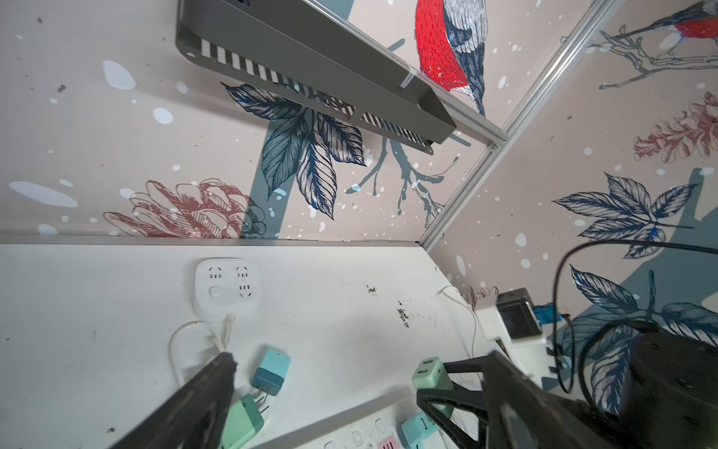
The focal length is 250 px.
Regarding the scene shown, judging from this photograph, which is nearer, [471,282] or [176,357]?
[176,357]

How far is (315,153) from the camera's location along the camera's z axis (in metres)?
0.543

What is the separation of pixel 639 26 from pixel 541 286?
59.3 cm

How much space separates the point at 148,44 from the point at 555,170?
0.861 m

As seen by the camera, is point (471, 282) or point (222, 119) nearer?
point (222, 119)

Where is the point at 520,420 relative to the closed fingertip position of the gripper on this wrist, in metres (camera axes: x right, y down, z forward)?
(0.049, 0.005, -0.019)

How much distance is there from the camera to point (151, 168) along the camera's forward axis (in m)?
0.414

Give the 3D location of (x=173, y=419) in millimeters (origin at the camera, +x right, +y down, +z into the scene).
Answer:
(-48, 49, 66)

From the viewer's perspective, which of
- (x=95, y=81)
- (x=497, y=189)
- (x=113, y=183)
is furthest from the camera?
(x=497, y=189)

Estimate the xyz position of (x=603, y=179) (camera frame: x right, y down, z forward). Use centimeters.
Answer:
(56.7, -8.4, 58.0)

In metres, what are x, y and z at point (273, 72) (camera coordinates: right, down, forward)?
(-0.094, -0.154, 0.283)

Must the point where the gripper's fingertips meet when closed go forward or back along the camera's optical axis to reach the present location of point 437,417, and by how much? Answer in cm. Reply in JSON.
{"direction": "forward", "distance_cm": 15.5}

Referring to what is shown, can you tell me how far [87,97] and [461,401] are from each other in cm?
55.2

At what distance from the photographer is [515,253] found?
2.365ft

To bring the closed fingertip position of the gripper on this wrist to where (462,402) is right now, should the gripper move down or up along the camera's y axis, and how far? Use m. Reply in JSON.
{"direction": "down", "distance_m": 0.104}

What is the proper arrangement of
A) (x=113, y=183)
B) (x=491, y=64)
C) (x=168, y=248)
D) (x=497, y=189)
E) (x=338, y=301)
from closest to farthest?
(x=113, y=183), (x=168, y=248), (x=338, y=301), (x=491, y=64), (x=497, y=189)

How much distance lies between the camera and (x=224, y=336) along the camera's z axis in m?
0.384

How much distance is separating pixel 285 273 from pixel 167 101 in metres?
0.338

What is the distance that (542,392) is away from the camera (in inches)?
2.77

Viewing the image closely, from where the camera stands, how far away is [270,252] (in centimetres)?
55.5

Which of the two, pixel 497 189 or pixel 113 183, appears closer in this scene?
pixel 113 183

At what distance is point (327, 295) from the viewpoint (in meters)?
0.541

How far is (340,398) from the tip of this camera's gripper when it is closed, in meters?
0.366

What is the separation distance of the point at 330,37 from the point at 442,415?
45.9 centimetres

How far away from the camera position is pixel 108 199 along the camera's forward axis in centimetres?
41.0

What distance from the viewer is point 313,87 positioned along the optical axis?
0.952 ft

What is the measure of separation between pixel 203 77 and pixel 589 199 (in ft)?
2.709
